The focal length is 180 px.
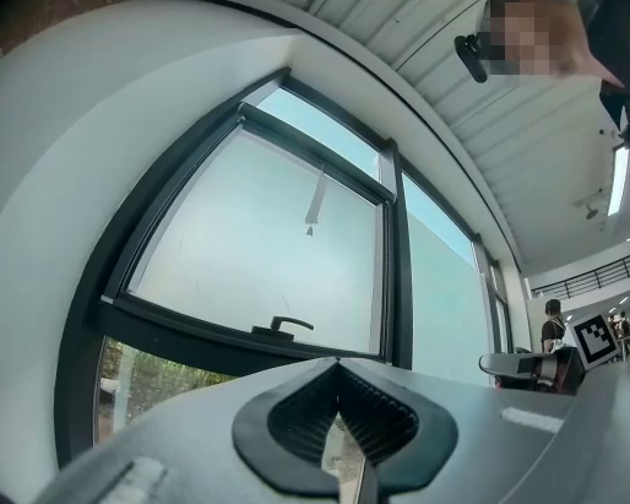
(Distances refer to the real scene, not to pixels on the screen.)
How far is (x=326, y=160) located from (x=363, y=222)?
0.324m

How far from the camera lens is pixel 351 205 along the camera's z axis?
2.770 feet

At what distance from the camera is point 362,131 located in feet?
3.963

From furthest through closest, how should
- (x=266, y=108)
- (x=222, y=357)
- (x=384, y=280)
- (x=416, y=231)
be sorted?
(x=416, y=231) > (x=266, y=108) > (x=384, y=280) > (x=222, y=357)

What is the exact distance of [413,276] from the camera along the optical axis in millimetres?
863

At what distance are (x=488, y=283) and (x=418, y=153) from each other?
1.542 m

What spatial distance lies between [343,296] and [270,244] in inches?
12.19

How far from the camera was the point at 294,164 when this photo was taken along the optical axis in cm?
75.9

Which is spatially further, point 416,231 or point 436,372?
point 416,231

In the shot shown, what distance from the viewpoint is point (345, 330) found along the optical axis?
0.587 metres

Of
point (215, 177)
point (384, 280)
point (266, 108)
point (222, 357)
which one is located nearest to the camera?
point (222, 357)

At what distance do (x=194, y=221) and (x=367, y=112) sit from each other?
50.69 inches

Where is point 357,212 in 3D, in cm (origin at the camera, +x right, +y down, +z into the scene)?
(19.6, -18.7, 84.4)

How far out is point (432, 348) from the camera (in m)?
0.752

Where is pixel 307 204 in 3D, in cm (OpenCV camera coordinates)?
(-3.2, -18.6, 71.1)

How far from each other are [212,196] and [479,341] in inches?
79.16

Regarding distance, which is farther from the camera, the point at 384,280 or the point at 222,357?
the point at 384,280

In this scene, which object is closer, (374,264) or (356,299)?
(356,299)

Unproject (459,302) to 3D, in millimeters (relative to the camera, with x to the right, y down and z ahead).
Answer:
(1035, 352, 1068)

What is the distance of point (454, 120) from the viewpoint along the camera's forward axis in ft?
3.743

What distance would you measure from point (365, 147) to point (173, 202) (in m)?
1.254

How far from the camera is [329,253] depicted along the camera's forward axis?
678mm

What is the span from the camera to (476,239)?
1.776 metres
